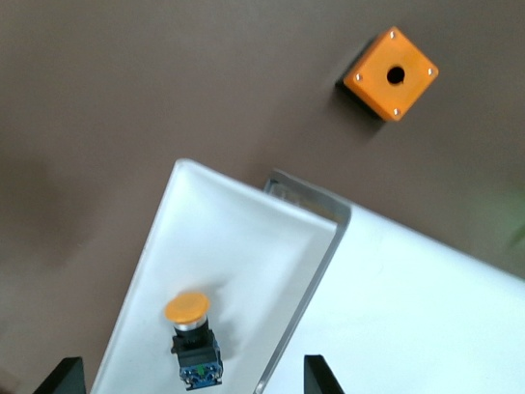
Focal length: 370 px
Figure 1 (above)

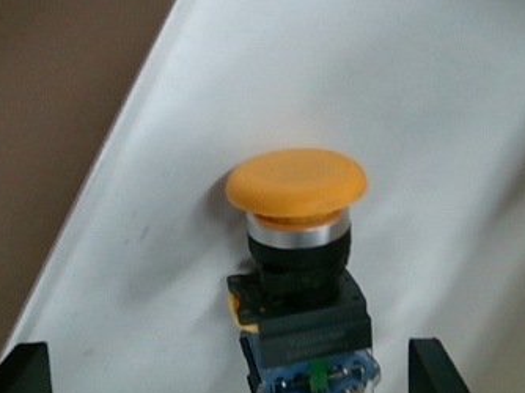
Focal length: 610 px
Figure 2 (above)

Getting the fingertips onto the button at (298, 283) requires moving 2 centimeters to the right, 2 centimeters up and 1 centimeter forward.
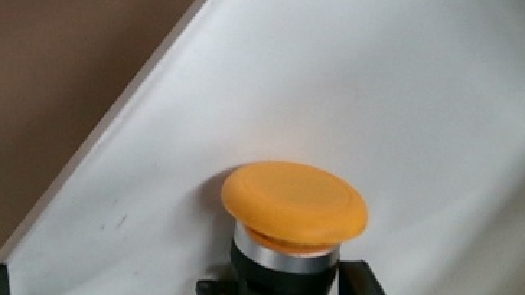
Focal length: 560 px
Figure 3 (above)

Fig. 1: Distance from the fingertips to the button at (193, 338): 16 centimeters.
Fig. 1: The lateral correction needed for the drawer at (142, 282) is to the left.
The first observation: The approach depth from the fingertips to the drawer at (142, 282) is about 17 centimeters.
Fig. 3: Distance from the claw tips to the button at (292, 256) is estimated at 4 centimeters.
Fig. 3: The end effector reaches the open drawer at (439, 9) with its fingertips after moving 8 centimeters to the right, 8 centimeters up and 2 centimeters forward.
